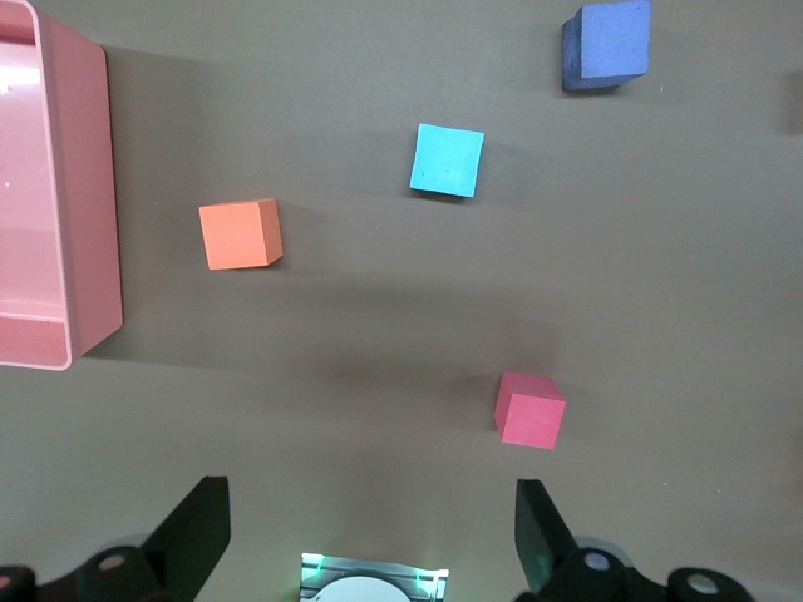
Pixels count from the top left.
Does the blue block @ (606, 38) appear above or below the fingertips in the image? above
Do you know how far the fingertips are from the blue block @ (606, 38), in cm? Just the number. 43.3
